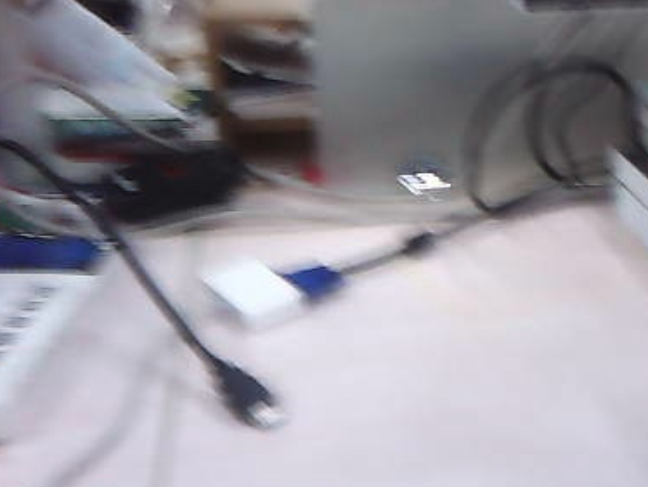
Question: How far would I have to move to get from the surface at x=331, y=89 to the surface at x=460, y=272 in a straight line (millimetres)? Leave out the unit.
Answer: 181

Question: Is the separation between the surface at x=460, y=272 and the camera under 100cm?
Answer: Yes.

